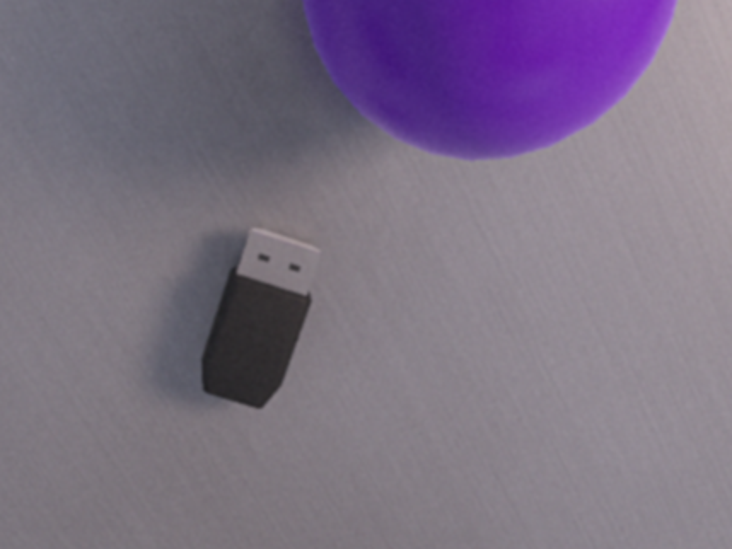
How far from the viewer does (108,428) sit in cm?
18.9

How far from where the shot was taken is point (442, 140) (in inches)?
5.49

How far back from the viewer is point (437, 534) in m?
0.202

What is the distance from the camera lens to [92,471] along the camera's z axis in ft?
0.629

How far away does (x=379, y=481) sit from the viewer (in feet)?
0.649

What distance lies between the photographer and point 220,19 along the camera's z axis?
172 millimetres

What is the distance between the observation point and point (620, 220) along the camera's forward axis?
0.188m

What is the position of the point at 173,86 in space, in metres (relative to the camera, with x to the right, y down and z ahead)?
(-0.036, -0.035, 0.174)

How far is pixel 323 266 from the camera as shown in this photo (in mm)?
185

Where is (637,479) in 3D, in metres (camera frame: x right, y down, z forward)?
(0.058, 0.045, 0.203)
